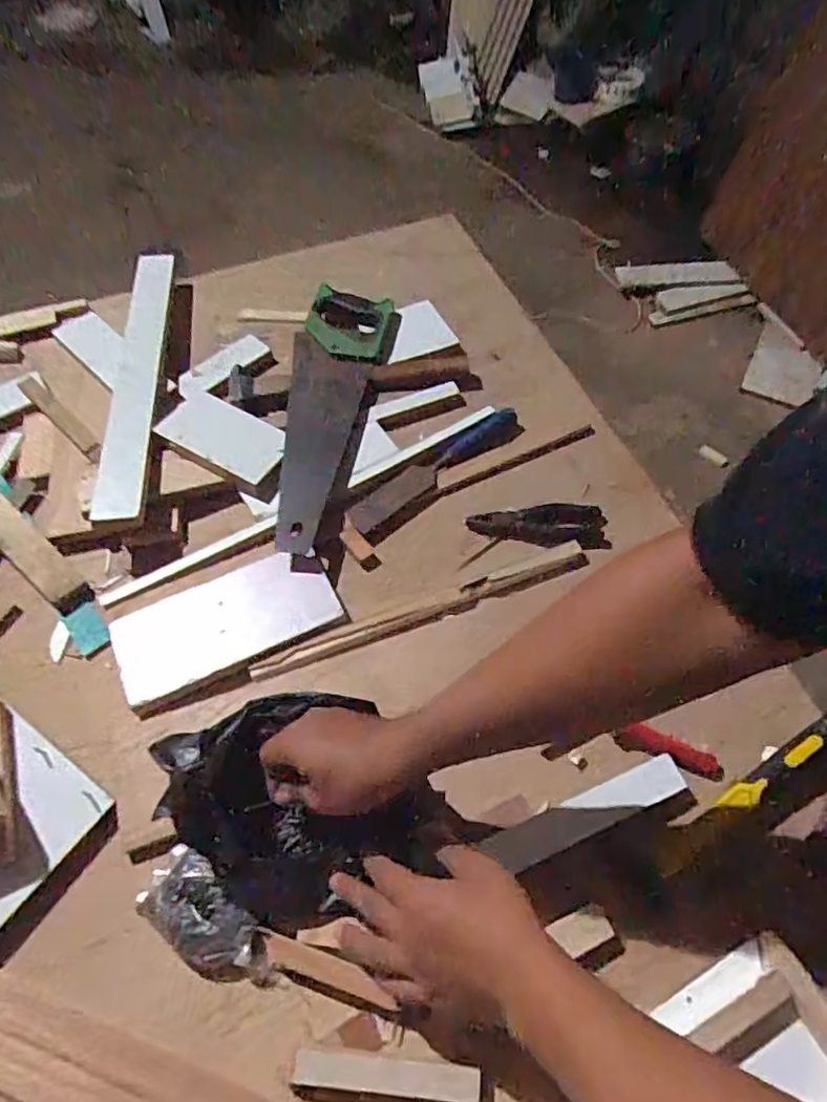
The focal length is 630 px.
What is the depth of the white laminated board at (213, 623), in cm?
64.7
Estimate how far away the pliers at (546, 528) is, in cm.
71.5
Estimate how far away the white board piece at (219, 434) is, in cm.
74.4
